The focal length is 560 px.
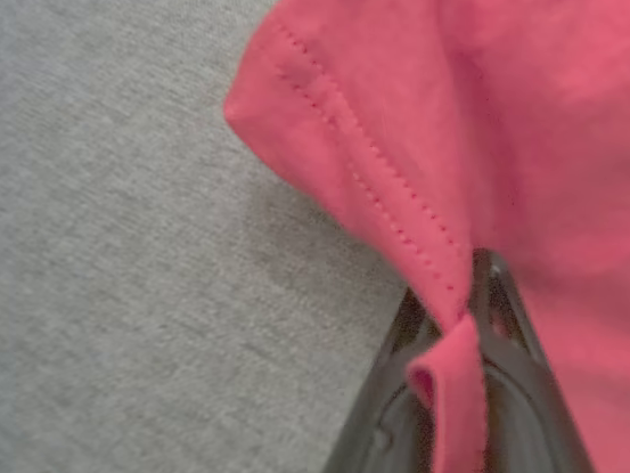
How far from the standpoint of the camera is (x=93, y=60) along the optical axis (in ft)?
0.497

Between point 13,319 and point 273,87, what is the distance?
0.205ft

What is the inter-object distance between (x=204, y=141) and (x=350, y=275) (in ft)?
0.156

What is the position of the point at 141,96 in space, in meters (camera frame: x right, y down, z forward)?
(-0.039, -0.032, 0.142)

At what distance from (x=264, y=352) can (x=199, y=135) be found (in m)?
0.055

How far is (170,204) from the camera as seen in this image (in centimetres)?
12.2

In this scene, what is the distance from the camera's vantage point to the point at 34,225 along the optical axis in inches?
4.97

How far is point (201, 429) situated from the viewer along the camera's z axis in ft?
0.317

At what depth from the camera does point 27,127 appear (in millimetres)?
142

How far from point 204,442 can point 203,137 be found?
0.065 metres

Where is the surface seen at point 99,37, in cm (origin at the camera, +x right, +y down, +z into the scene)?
(-5.3, -5.0, 15.7)

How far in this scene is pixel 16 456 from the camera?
0.334 ft

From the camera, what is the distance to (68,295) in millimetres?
116

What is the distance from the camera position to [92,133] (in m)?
0.137

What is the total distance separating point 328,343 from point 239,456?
2.2 cm

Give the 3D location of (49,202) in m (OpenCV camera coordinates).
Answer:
(-0.052, -0.007, 0.128)

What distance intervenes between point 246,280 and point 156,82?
0.061 meters

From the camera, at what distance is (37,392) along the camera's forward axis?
107mm
